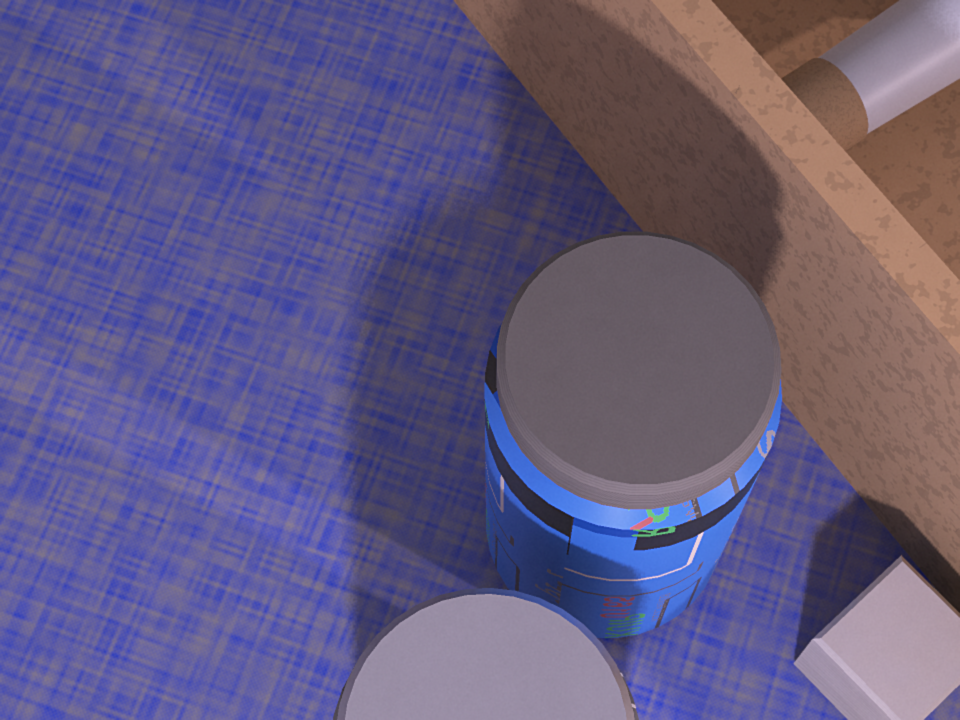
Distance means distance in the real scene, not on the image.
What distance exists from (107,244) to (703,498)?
25.0 cm

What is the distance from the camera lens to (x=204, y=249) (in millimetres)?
572

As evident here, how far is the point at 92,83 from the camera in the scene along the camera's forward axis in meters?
0.596

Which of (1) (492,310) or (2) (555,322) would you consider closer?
(2) (555,322)

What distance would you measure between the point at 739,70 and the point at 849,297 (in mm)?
67

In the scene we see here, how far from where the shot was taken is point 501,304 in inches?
22.21

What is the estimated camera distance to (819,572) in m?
0.530

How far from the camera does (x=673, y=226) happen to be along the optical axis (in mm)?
547

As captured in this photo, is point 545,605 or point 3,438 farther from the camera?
point 3,438

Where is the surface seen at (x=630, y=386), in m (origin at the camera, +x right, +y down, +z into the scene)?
(0.035, 0.006, 0.403)

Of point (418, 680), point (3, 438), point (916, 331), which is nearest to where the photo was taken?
point (418, 680)

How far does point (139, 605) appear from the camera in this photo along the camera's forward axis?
0.528m

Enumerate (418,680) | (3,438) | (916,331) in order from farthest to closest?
(3,438) > (916,331) > (418,680)

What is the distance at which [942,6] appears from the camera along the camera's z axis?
0.539 meters

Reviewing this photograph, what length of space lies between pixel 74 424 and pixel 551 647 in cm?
20.9

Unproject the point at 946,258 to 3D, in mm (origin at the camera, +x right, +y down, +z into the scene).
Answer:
(152, -33, 566)

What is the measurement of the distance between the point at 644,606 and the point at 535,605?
82mm

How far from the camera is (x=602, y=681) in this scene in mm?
403

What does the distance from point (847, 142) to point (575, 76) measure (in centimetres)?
8.7

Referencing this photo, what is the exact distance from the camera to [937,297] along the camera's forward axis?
43.3 cm

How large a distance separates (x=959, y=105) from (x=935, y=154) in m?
0.021

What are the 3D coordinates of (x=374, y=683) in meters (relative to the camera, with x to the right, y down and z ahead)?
(-0.025, 0.075, 0.403)
